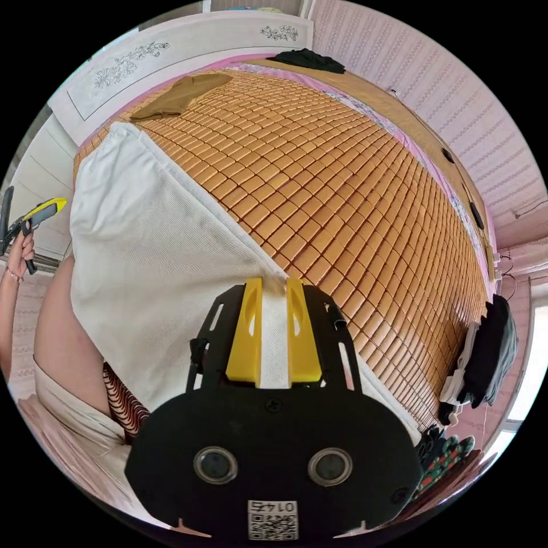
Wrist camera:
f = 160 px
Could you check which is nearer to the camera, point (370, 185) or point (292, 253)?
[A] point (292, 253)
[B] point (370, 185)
A
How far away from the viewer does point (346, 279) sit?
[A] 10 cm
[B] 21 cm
B
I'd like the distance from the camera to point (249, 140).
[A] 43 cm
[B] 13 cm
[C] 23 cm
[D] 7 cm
C
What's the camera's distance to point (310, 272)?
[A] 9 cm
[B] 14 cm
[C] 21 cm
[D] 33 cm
C
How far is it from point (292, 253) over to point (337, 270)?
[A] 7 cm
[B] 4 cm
A
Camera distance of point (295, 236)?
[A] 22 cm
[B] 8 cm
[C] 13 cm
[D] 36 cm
A
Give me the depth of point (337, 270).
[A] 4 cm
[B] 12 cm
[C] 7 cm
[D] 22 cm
D
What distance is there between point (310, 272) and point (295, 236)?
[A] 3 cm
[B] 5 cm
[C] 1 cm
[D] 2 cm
B
